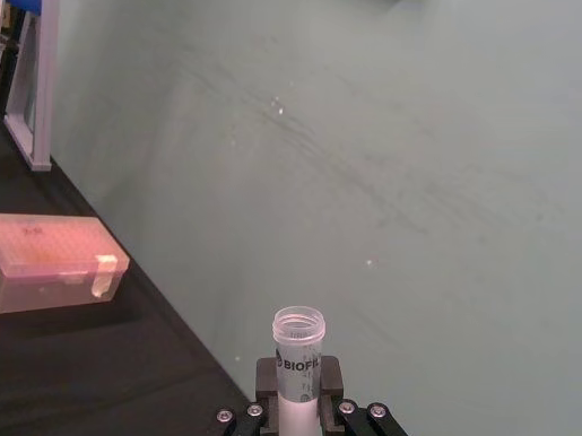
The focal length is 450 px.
What's the distance from my viewpoint to the tube at (298, 367)? Around 14.4 cm.
Which is the closer of the two, the spot at (472, 166) or the spot at (71, 258)? The spot at (71, 258).
Can you tell how far the spot at (465, 409) is from the camera? Around 65.5 cm.
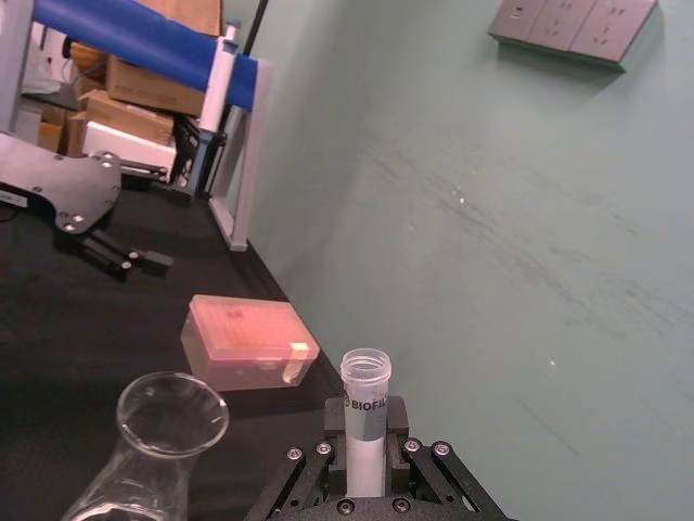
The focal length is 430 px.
What's the distance from my viewpoint to the tube at (365, 417)? Around 14.3 cm.
Which is the closer of the two, the spot at (593, 80) or the spot at (28, 204)? The spot at (28, 204).
Can you tell how far the spot at (182, 253) is from the camera? Around 58.9 cm.
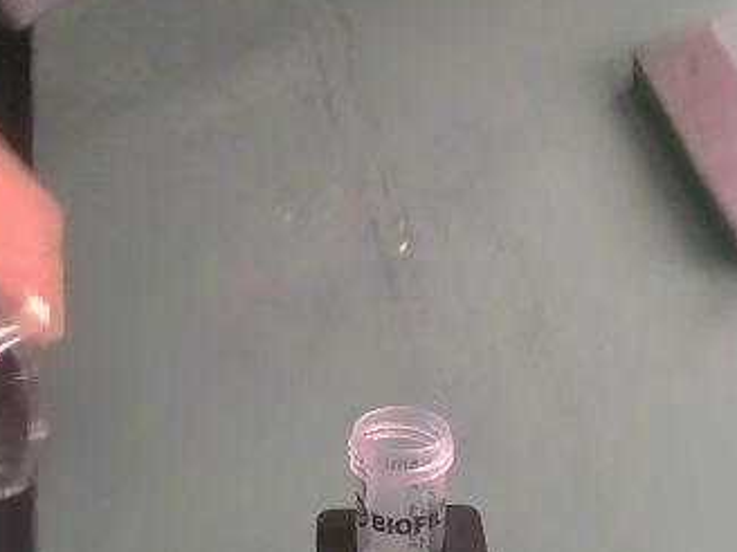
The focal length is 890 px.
What's the distance from my viewpoint to the test tube at (401, 523)? Around 14.7 cm.
Which is the closer of the two, the spot at (149, 182) or the spot at (596, 247)? The spot at (596, 247).
Can you tell how far the spot at (167, 299) is from the camera? Around 92.2 cm.
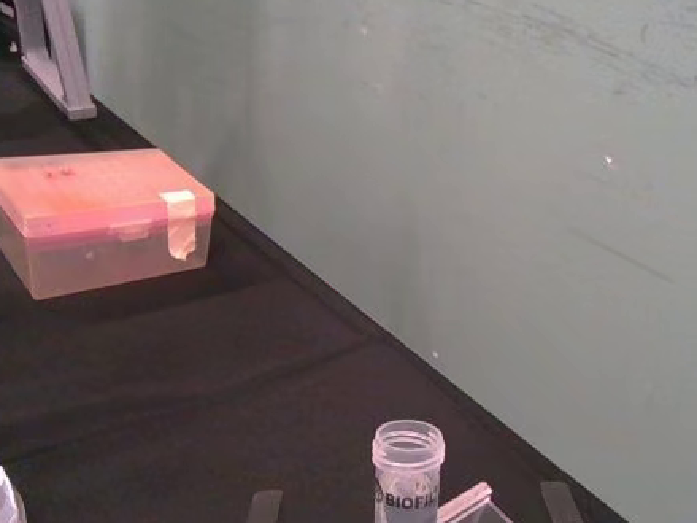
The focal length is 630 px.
What's the distance from my viewpoint to the test tube at (407, 503)? Around 15.0 cm.
Which is the closer of the two, the spot at (259, 310) or the spot at (662, 436)? The spot at (259, 310).
Can you tell how far the spot at (362, 145) is from the camera? Around 89.3 cm.
